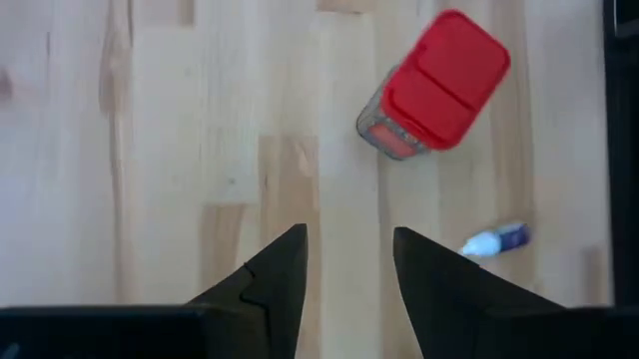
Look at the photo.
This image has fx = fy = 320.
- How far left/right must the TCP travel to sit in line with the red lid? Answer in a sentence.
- For the fingers to line up with the red lid, the hand should shift 5.0 cm to the right.
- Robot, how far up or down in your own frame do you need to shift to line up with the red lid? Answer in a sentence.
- To line the gripper up with the red lid in its own frame, it must move 4.7 cm up.
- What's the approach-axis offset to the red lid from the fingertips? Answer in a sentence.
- The red lid lies ahead of the gripper tips, along the gripper axis, by 7.3 cm.
